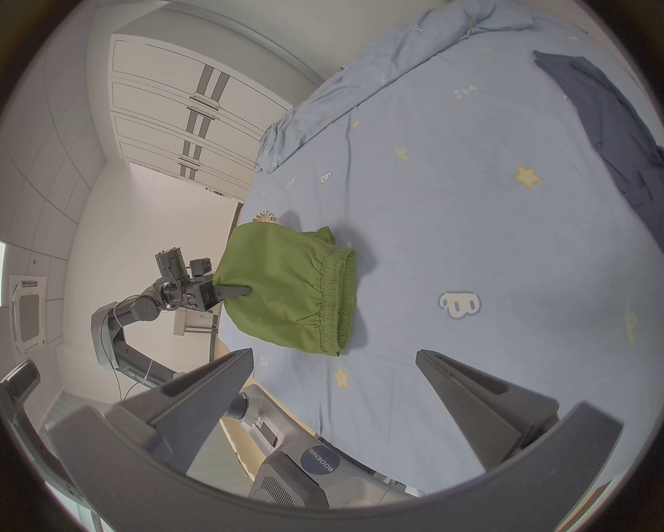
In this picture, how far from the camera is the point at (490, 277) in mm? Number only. 173
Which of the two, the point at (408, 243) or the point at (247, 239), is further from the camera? point at (247, 239)
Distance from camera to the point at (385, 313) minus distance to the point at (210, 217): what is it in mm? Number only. -2584
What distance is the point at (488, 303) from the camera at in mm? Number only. 169
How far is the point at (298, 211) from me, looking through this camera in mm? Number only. 537
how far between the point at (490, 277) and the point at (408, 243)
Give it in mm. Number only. 126
